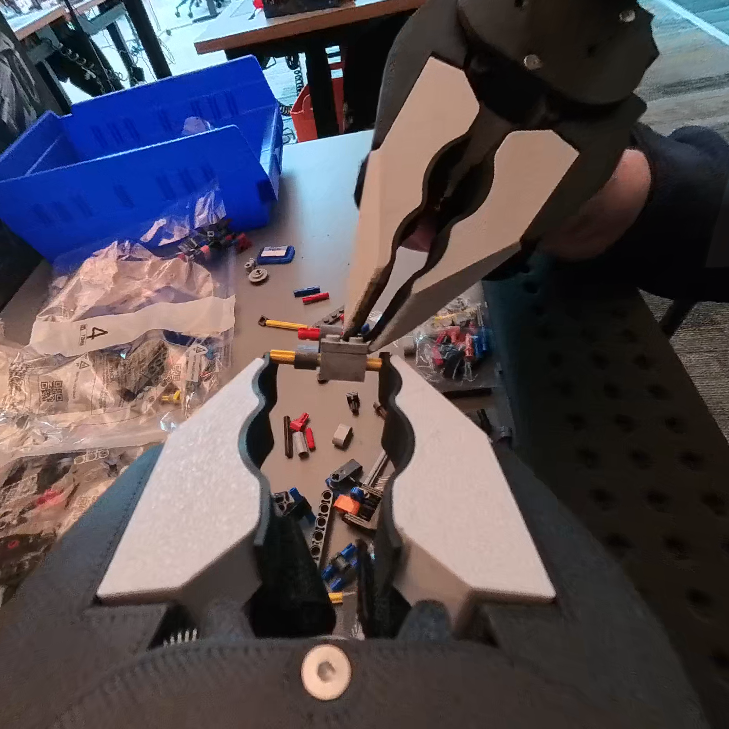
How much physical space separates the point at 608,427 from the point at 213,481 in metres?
0.215

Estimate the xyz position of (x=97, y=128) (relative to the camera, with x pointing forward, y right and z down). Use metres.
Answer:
(0.514, -0.353, -0.303)

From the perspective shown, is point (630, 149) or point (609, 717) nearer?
point (609, 717)

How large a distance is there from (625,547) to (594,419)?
0.068m

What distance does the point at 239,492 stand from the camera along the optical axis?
0.075 m

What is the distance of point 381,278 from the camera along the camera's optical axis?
5.37 inches

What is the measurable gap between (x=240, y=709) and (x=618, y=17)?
0.749 ft

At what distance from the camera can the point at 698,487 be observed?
7.74 inches

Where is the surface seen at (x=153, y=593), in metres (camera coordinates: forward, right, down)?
(0.056, -0.033, 0.036)

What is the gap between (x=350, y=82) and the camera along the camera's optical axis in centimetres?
165.2

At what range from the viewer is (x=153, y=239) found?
38.2 cm

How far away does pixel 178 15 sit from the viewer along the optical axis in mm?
4449

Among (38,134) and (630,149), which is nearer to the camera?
(630,149)

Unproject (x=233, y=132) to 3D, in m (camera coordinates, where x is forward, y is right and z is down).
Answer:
(0.361, -0.119, -0.202)

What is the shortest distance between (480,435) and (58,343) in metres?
0.372

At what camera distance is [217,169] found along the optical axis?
0.384 meters

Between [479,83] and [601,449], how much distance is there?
0.177 metres

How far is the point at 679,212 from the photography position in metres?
0.271

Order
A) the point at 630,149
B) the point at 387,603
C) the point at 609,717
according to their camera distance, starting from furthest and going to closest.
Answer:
the point at 630,149
the point at 387,603
the point at 609,717

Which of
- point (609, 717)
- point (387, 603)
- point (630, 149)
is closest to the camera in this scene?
point (609, 717)

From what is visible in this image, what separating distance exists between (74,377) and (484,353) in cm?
31.4

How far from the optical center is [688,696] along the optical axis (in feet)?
0.167
